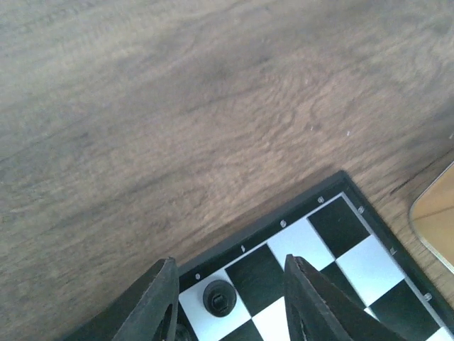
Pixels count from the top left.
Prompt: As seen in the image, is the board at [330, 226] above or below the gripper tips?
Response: above

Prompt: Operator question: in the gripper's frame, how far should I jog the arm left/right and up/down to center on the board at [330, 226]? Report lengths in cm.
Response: right by 6.6 cm, down by 3.8 cm

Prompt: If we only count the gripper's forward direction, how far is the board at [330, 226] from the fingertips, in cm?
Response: 7.9 cm

